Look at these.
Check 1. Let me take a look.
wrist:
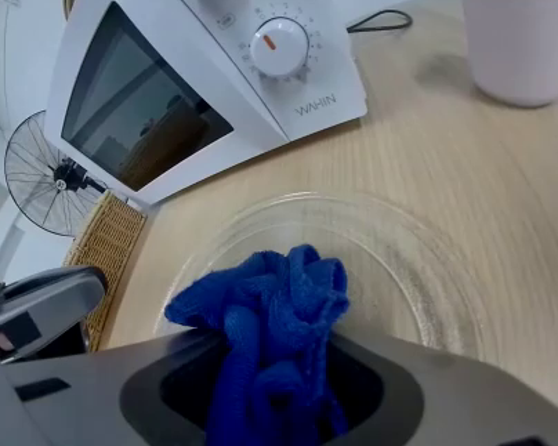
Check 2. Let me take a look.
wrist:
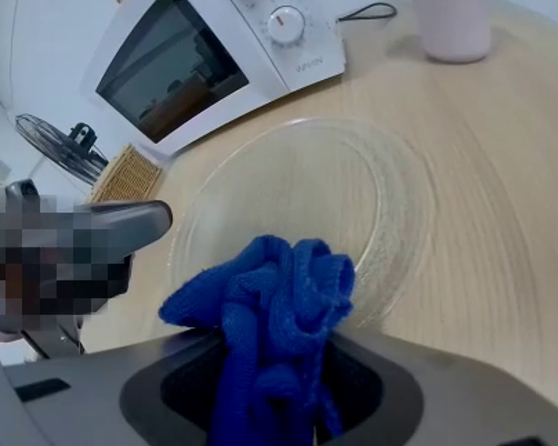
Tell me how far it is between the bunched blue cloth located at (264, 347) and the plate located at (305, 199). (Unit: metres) ~0.121 meters
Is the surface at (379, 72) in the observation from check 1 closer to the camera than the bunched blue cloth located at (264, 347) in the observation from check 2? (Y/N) N
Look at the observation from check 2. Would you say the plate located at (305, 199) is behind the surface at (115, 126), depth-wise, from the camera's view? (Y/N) N
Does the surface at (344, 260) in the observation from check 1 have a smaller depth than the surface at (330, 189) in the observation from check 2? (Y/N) Y
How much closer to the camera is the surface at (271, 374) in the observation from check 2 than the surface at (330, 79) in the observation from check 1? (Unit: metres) 0.068 meters
